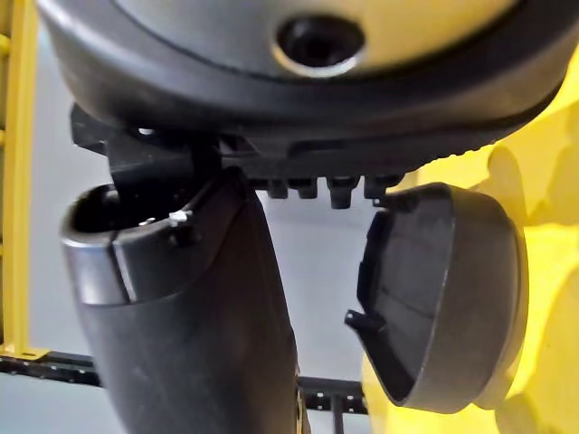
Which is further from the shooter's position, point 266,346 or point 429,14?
point 266,346

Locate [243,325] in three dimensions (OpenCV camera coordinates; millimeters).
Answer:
(-12, 23, 61)

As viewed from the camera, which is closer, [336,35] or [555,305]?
[336,35]

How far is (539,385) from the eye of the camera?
0.404ft

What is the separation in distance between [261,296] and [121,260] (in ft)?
0.104

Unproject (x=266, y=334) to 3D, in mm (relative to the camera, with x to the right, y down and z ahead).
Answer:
(-7, 28, 68)

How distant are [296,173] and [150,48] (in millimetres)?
50

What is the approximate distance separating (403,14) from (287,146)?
0.032 metres

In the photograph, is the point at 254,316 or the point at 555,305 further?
the point at 555,305

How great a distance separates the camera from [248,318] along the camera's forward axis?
63 mm

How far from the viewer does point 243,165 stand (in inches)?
3.16

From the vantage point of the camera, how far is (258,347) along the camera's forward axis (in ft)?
0.215

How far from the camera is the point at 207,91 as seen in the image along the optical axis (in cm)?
4.7

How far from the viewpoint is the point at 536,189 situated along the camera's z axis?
0.138 m

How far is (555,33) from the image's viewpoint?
45mm

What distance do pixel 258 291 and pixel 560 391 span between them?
0.138 metres

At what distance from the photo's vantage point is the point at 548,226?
12.8 cm

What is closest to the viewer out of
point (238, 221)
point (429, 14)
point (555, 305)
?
point (429, 14)

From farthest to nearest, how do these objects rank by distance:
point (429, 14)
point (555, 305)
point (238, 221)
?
point (555, 305) > point (238, 221) > point (429, 14)

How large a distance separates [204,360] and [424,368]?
0.139 meters

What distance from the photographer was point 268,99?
4.8 cm

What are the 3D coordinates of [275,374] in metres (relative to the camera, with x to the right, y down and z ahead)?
(-0.005, 0.040, 0.072)

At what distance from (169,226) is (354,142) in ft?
0.138
